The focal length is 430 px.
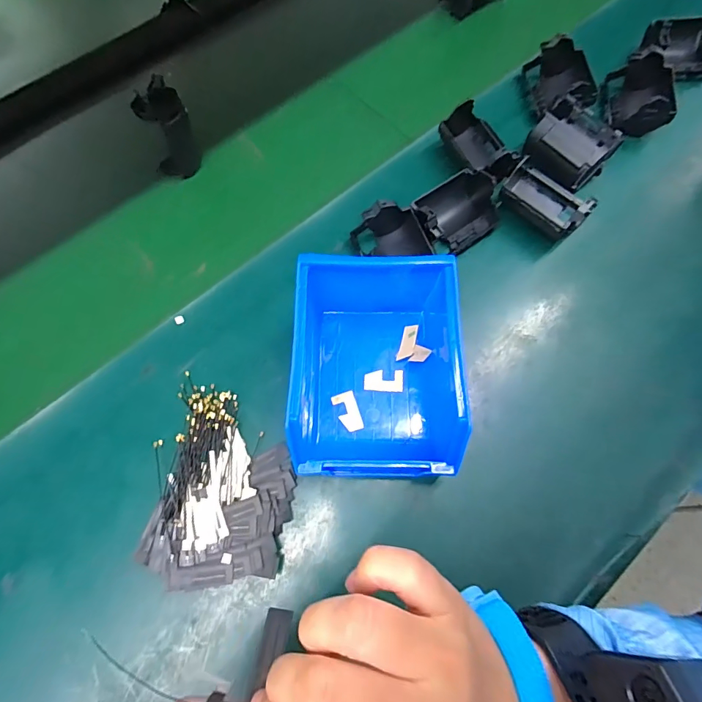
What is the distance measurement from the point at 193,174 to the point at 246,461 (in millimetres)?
287

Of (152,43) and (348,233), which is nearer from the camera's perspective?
(348,233)

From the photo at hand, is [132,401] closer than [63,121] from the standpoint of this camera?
Yes

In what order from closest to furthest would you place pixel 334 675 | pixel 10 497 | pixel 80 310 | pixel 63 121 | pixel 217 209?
pixel 334 675 → pixel 10 497 → pixel 80 310 → pixel 217 209 → pixel 63 121

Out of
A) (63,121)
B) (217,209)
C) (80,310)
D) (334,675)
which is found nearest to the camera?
(334,675)

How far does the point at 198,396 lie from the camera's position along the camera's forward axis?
1.059 ft

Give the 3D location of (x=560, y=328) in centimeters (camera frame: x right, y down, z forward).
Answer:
(17.4, -1.9, 35.3)

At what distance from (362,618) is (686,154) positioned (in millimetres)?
498

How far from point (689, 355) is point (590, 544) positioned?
0.17 m

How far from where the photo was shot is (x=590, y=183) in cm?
39.3

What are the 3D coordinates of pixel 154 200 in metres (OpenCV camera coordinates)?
(-0.188, -0.144, 0.407)

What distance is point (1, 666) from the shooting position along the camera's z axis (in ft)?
0.90

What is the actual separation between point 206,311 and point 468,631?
0.943 feet

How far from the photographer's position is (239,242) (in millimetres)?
398

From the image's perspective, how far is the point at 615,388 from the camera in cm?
33.8

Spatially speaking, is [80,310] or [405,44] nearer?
[80,310]

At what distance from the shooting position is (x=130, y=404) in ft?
1.05

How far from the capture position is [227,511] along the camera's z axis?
0.945 ft

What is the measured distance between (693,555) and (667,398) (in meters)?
0.97

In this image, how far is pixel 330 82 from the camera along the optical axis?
1.533 ft

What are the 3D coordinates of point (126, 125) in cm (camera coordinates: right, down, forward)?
(-25.5, -25.6, 48.5)

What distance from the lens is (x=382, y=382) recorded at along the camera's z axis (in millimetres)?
326

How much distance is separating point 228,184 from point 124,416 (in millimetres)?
240
